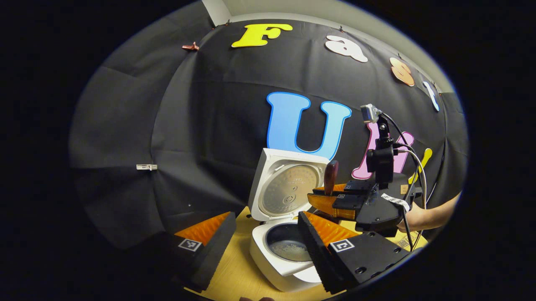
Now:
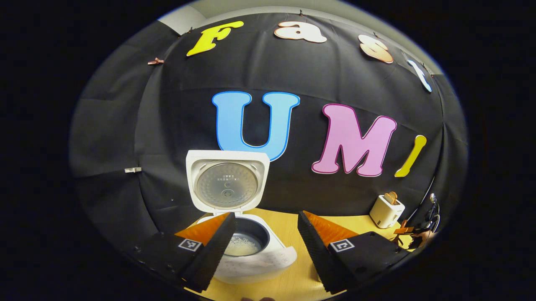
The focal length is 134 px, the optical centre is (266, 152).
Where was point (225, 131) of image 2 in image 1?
[278, 133]
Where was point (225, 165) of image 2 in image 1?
[299, 167]
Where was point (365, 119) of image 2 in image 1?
[394, 134]
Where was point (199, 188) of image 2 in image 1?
[266, 192]
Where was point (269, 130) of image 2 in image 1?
[323, 136]
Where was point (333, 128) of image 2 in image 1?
[372, 140]
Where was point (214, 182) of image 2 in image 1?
[283, 185]
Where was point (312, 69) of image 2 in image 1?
[359, 86]
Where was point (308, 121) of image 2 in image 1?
[355, 132]
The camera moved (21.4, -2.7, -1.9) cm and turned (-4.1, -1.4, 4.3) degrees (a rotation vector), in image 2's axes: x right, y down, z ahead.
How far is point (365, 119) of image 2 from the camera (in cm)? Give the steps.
Same point in image 1: (394, 134)
Lens distortion: too large to triangulate
Depth by eye ≈ 39.9 cm
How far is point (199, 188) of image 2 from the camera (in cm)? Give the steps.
Same point in image 1: (266, 192)
Lens distortion: too large to triangulate
Depth by eye ≈ 35.5 cm
